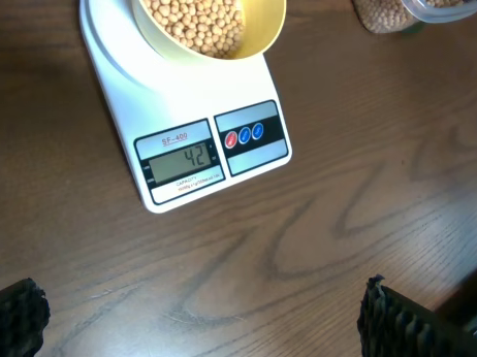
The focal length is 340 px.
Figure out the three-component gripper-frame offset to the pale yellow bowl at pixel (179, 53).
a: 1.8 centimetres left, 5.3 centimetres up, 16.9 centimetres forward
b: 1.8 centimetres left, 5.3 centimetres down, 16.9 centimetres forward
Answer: a
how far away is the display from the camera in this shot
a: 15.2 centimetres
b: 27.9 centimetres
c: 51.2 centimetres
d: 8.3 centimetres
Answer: b
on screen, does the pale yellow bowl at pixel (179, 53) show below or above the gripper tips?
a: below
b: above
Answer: b
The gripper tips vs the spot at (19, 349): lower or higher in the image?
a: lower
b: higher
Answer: b
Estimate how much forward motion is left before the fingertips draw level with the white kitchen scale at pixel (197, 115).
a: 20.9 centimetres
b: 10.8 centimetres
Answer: a
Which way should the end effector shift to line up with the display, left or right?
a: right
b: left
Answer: b
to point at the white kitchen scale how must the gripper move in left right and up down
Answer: 0.7 centimetres left, 0.1 centimetres up.
